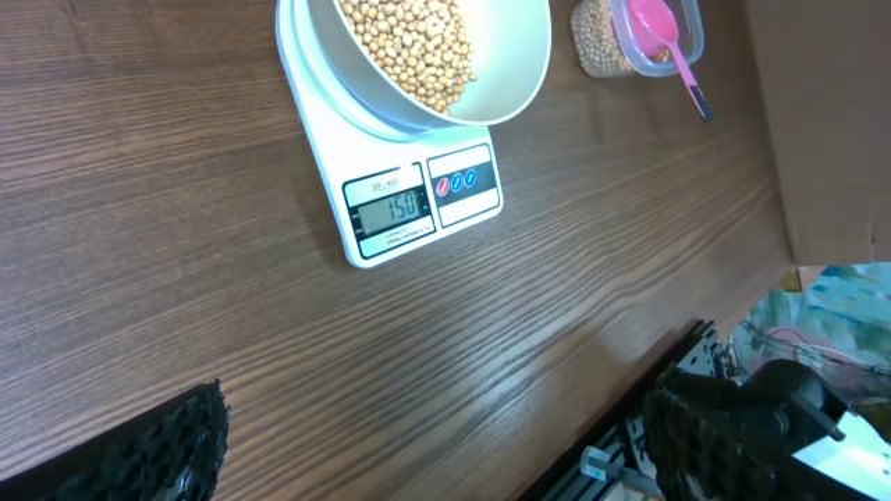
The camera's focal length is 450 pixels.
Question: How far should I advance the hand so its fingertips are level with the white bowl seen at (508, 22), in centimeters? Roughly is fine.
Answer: ~29cm

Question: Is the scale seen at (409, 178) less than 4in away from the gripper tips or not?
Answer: Nope

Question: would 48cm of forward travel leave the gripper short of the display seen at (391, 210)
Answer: Nope

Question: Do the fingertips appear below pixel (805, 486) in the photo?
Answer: Nope

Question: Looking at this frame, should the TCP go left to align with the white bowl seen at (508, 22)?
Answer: Nope

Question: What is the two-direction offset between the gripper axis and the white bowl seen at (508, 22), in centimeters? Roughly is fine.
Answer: 5cm to the right / 8cm up

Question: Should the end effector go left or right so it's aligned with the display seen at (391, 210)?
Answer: Left

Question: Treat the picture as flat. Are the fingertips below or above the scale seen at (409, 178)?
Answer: Below

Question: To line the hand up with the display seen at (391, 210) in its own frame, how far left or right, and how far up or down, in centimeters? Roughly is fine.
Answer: 4cm to the left / 4cm down

